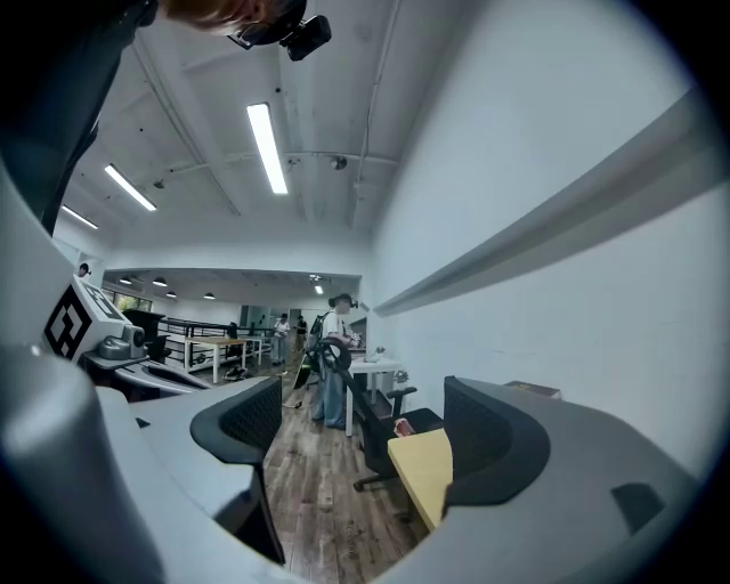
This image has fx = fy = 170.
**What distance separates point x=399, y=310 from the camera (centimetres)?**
It's about 204.8 cm away.

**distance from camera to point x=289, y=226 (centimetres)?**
Around 289.2 cm.

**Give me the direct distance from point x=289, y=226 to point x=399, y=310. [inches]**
~96.2 in

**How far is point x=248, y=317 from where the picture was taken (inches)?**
The depth is 162.2 in.

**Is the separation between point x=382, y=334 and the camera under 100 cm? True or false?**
False.

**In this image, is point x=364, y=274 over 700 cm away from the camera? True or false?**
False.

